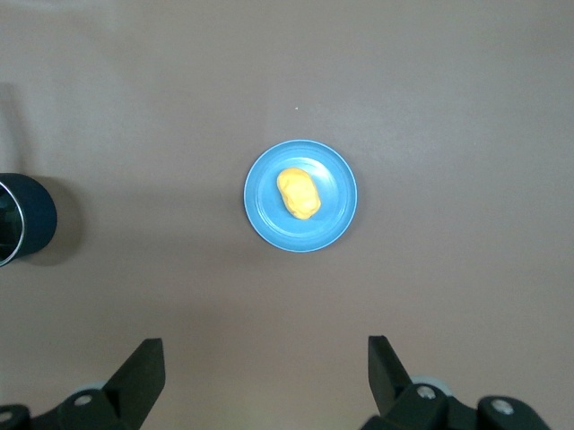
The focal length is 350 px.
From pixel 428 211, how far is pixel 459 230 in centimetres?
6.7

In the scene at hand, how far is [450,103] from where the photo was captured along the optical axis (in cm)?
58.7

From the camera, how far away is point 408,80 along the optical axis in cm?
58.6

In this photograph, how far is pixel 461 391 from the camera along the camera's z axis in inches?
26.20

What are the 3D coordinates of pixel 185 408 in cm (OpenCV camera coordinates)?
(-21.4, 39.5, 70.8)

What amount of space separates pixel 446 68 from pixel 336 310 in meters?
0.47

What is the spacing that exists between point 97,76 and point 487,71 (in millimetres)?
678

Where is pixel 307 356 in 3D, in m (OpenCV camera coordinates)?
(0.035, 0.272, 0.674)

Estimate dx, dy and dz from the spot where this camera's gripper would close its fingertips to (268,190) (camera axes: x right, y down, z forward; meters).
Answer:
(-0.026, -0.106, 0.458)

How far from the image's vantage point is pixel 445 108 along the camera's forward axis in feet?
1.93

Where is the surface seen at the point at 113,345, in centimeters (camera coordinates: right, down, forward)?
(-35.6, 26.2, 69.8)

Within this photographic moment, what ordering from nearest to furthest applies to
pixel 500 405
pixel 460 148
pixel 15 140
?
1. pixel 500 405
2. pixel 460 148
3. pixel 15 140

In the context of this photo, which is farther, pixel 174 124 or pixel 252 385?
pixel 252 385

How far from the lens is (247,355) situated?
2.235 ft

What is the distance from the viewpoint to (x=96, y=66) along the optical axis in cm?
61.5

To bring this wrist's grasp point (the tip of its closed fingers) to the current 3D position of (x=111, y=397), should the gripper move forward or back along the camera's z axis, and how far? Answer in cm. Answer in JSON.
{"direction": "back", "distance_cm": 5.2}

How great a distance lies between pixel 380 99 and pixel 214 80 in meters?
0.29

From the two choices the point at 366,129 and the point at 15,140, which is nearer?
the point at 366,129

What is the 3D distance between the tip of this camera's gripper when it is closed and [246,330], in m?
0.54

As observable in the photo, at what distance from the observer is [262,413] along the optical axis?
699 millimetres

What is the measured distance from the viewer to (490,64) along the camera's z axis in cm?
57.4

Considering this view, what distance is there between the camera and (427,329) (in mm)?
651

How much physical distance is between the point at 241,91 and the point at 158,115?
157 millimetres

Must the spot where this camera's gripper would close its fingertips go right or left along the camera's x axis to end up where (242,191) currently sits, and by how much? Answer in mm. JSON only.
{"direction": "left", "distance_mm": 74}

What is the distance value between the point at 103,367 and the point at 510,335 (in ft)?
2.64

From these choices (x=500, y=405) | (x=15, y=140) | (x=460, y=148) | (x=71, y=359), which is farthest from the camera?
(x=71, y=359)
